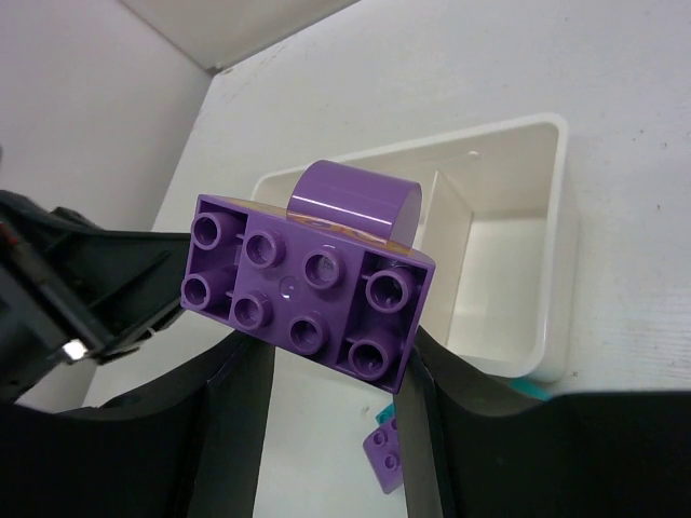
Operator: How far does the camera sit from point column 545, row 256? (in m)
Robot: 0.202 metres
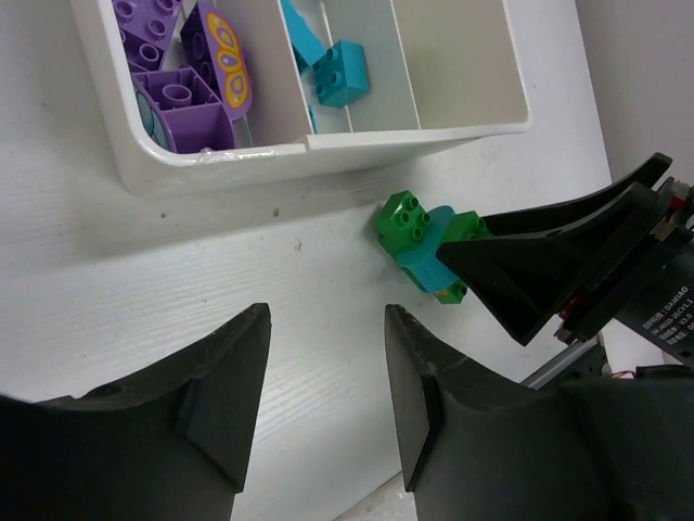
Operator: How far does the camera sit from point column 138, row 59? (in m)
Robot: 0.215 metres
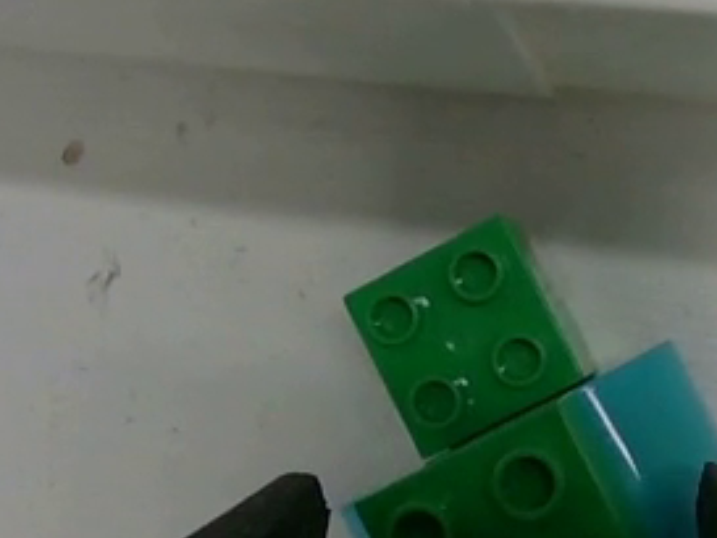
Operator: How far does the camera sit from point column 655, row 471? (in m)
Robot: 0.147 metres
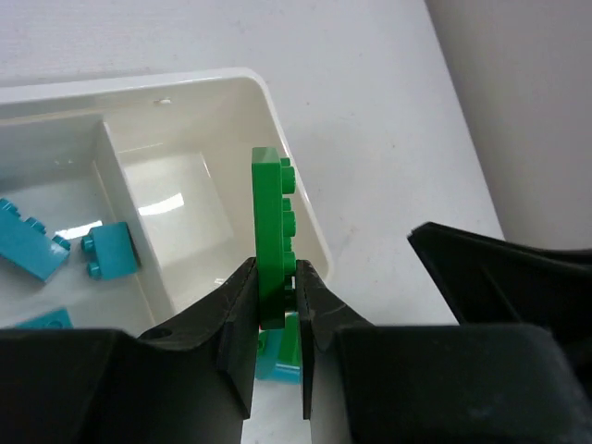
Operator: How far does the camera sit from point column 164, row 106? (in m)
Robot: 0.206 metres
